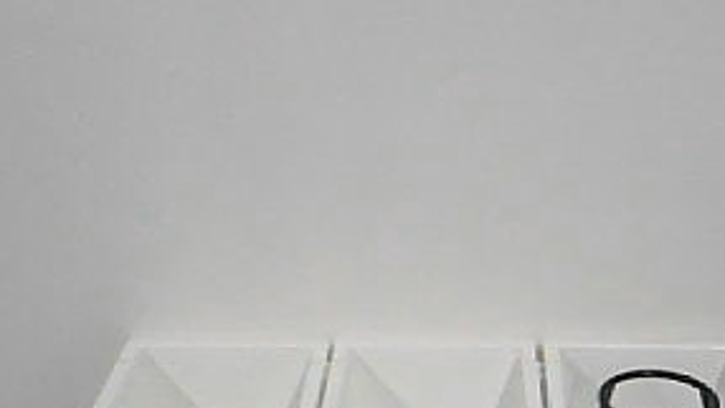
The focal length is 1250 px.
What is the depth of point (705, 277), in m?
0.932
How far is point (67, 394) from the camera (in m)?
0.972
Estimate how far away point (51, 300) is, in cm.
94.2
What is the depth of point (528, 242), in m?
0.924
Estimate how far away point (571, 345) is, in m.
0.950
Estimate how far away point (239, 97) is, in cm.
87.8
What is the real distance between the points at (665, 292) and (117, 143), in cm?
41.5
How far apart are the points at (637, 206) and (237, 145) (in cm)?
29.3
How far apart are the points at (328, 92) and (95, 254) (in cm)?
21.5
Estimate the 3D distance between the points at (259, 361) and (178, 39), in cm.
24.4
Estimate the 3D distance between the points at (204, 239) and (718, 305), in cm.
38.7
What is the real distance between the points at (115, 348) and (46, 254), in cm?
8.7
